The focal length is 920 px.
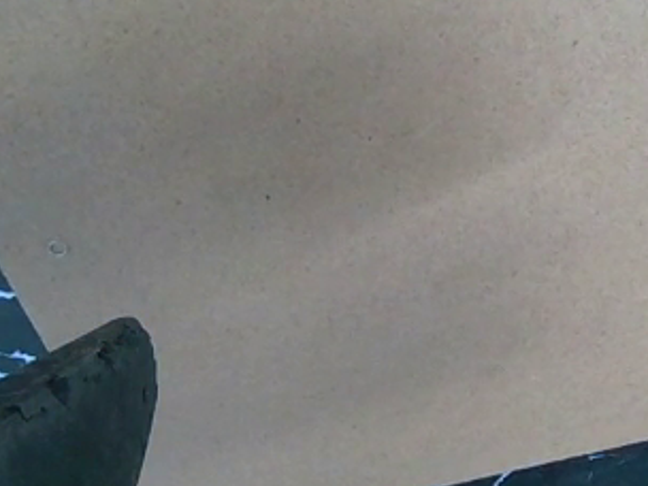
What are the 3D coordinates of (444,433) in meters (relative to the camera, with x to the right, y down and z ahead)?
(0.032, 0.050, 0.239)

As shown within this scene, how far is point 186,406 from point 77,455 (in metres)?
0.11

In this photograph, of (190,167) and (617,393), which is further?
(617,393)

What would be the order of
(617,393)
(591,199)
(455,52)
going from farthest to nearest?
(617,393)
(591,199)
(455,52)

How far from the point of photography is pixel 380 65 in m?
0.18

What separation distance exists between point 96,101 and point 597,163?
0.10m

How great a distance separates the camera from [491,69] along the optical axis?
0.18 metres

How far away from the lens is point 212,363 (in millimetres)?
220

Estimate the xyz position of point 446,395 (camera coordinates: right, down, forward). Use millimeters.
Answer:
(31, 38, 231)

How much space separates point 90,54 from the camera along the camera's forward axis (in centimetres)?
17.4

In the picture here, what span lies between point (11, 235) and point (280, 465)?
0.09 meters

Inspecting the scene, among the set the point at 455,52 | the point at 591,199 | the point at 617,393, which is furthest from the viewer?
the point at 617,393

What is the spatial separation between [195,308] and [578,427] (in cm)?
10.6

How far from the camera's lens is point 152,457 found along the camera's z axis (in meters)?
0.24

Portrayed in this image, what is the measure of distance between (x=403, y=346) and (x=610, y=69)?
0.08 m

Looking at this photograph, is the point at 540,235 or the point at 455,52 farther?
the point at 540,235

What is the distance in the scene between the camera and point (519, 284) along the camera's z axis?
21.1 cm

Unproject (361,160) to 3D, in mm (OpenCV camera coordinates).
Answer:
(8, -17, 190)

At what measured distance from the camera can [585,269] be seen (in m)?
0.21

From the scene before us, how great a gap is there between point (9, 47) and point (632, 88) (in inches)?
4.69

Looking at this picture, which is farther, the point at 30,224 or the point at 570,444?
the point at 570,444

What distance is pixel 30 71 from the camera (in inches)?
6.92

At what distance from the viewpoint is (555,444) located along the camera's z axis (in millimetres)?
244
